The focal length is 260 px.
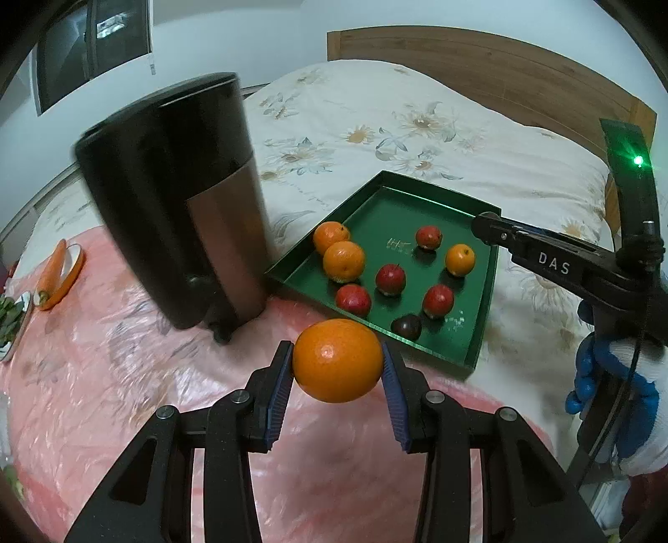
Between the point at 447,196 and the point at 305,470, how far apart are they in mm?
423

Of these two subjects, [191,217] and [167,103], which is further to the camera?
[191,217]

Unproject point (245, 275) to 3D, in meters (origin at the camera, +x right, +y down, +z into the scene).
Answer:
(-0.086, -0.006, 0.233)

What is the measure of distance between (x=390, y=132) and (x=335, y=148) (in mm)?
160

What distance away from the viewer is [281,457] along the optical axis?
0.493ft

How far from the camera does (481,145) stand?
51.2 centimetres

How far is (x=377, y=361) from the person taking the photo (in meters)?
0.103

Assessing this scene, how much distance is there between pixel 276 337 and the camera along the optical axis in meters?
0.238

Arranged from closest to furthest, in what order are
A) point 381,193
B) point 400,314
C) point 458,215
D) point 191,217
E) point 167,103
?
point 167,103
point 191,217
point 400,314
point 458,215
point 381,193

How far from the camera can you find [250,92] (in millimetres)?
1499

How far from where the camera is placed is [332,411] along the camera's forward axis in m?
0.176

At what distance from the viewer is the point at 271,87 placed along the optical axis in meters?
0.894

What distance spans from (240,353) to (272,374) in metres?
0.159

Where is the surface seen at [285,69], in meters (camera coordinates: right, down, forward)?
(-0.395, -1.685, 1.493)

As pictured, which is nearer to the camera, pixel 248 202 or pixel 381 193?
pixel 248 202

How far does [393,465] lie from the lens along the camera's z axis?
14.1cm

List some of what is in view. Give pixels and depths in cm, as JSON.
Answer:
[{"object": "green tray", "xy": [418, 209], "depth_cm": 38.9}, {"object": "orange", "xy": [337, 360], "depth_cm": 9.8}, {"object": "pink plastic cover", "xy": [125, 376], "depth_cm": 19.1}]
